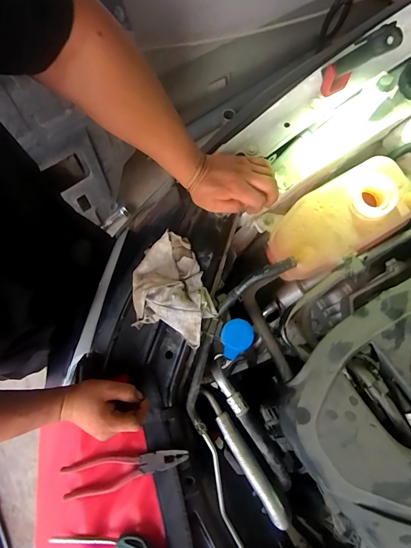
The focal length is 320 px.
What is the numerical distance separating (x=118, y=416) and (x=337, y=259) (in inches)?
15.31

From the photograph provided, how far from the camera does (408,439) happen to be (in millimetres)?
428

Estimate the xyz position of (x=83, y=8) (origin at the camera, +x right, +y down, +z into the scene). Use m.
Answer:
(-0.104, -0.223, 0.280)

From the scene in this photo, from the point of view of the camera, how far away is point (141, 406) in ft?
1.52

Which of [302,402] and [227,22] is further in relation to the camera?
[227,22]

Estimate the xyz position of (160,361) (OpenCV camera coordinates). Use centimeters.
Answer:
(-7.6, 14.5, 52.1)

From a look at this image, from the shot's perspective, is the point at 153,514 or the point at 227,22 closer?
the point at 153,514

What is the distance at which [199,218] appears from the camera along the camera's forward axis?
52.8 cm

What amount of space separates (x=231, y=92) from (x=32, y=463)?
72.99 inches

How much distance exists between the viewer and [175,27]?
1.26 meters

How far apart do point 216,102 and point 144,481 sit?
1622 millimetres

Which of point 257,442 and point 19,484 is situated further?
point 19,484

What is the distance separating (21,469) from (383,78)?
159.5cm

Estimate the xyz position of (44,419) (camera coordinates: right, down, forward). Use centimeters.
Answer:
(-22.7, 20.5, 42.9)

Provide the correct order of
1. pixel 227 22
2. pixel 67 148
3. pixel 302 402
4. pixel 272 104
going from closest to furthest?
pixel 302 402
pixel 272 104
pixel 67 148
pixel 227 22

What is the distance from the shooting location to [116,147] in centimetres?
125.4

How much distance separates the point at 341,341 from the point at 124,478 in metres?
0.38

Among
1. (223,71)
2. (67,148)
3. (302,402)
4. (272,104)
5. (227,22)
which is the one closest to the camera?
(302,402)

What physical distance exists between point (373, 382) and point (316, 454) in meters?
0.12

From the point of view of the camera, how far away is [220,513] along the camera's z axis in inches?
19.25

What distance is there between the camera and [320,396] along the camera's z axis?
0.44 m

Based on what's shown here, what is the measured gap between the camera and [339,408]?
16.87 inches

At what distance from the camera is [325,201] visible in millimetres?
509
